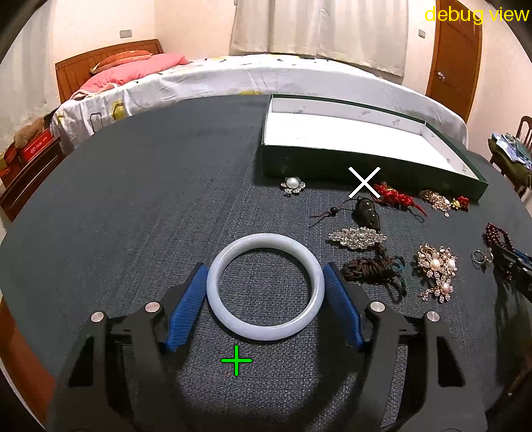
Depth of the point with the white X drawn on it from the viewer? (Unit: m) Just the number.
0.186
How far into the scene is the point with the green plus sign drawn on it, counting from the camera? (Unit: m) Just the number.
0.087
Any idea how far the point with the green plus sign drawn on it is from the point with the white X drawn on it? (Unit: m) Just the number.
0.185
